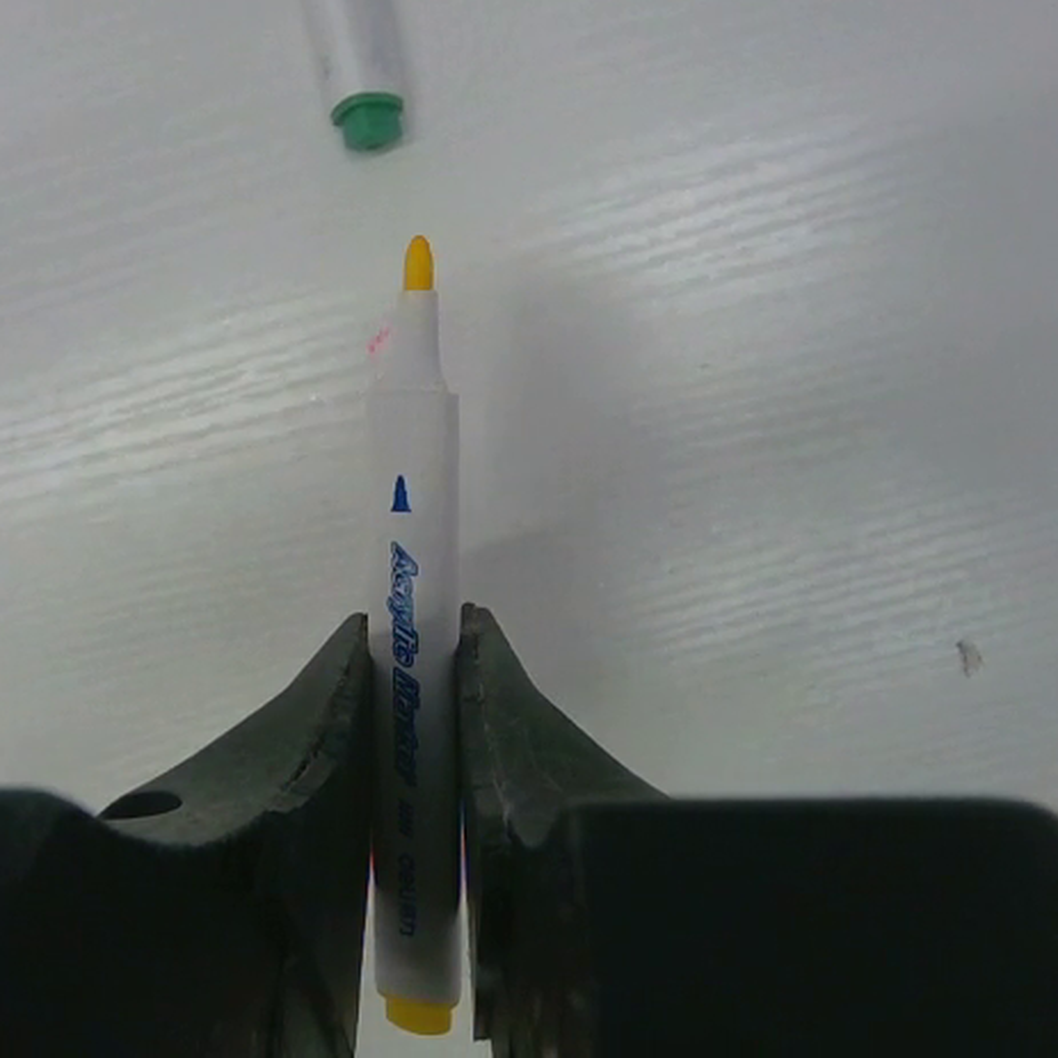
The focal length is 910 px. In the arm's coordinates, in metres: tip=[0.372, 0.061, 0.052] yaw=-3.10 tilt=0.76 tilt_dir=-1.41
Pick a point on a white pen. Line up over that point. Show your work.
White pen: at (410, 401)
Spot straight below the gripper: (420, 632)
Offset right in the image ≈ 0.004 m
Offset up in the image ≈ 0.038 m
Image right, in the arm's axes = (cos(yaw), sin(yaw)) = (cos(-3.10), sin(-3.10)) = (-0.999, -0.042)
Image up, in the arm's axes = (-sin(yaw), cos(yaw)) = (0.042, -0.999)
Move = offset right · image right + offset up · image up = 0.004 · (-0.999, -0.042) + 0.038 · (0.042, -0.999) = (-0.002, -0.038) m
Target = tip + move = (0.372, 0.061) + (-0.002, -0.038) = (0.370, 0.023) m
Distance to move = √((-0.002)² + (-0.038)²) = 0.038 m
Lined up before moving (within 0.02 m)? 0.038 ≥ 0.02, so no
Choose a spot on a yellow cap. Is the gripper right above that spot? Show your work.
Yellow cap: at (419, 1018)
Spot straight below the gripper: (420, 632)
Offset right in the image ≈ 0.004 m
Offset up in the image ≈ -0.047 m
Image right, in the arm's axes = (cos(yaw), sin(yaw)) = (cos(-3.10), sin(-3.10)) = (-0.999, -0.042)
Image up, in the arm's axes = (-sin(yaw), cos(yaw)) = (0.042, -0.999)
Move = offset right · image right + offset up · image up = 0.004 · (-0.999, -0.042) + (-0.047) · (0.042, -0.999) = (-0.006, 0.047) m
Target = tip + move = (0.372, 0.061) + (-0.006, 0.047) = (0.366, 0.108) m
Distance to move = √((-0.006)² + 0.047²) = 0.047 m
Lined up (within 0.02 m)? 0.047 ≥ 0.02, so no
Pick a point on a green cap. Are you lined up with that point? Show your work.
Green cap: at (369, 119)
Spot straight below the gripper: (420, 632)
Offset right in the image ≈ -0.009 m
Offset up in the image ≈ 0.086 m
Image right, in the arm's axes = (cos(yaw), sin(yaw)) = (cos(-3.10), sin(-3.10)) = (-0.999, -0.042)
Image up, in the arm's axes = (-sin(yaw), cos(yaw)) = (0.042, -0.999)
Move = offset right · image right + offset up · image up = -0.009 · (-0.999, -0.042) + 0.086 · (0.042, -0.999) = (0.013, -0.086) m
Target = tip + move = (0.372, 0.061) + (0.013, -0.086) = (0.385, -0.025) m
Distance to move = √(0.013² + (-0.086)²) = 0.087 m
Lined up (within 0.02 m)? 0.087 ≥ 0.02, so no
